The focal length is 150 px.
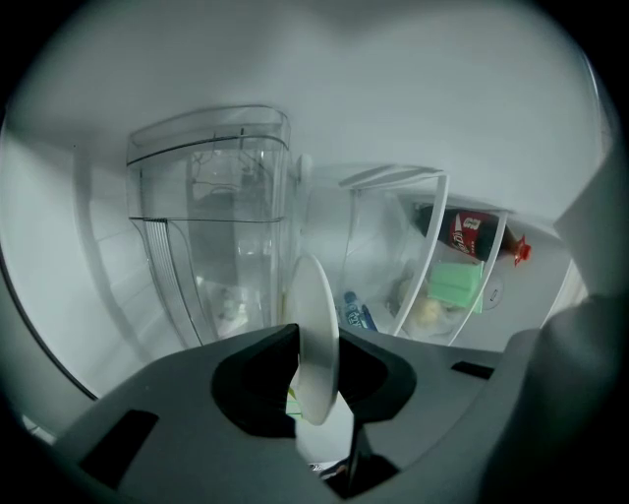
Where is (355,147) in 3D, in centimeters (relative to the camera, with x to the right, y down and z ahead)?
(4.1, -10.1, 12.3)

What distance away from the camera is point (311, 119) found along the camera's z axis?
83 mm

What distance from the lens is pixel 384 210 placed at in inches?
15.73

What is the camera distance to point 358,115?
72 mm

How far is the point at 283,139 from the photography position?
8.7 centimetres

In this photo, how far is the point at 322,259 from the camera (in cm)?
43.5

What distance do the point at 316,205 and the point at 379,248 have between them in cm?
23.5

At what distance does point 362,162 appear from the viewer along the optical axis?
167 millimetres

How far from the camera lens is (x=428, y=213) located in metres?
0.350

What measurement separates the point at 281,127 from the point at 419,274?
7.93 inches

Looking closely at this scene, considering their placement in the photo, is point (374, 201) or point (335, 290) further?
point (335, 290)

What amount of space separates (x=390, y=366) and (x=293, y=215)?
374mm

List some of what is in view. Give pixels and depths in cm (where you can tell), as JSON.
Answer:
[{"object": "clear drawer", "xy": [212, 231]}, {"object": "plate", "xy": [314, 340], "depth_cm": 9.4}]

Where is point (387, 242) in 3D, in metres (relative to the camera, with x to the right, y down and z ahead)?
(0.233, -0.028, 0.435)

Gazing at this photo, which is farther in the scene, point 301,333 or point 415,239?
point 415,239

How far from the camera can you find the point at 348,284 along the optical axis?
1.553ft

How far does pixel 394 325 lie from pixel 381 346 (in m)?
0.162

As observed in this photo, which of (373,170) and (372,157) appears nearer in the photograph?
(372,157)
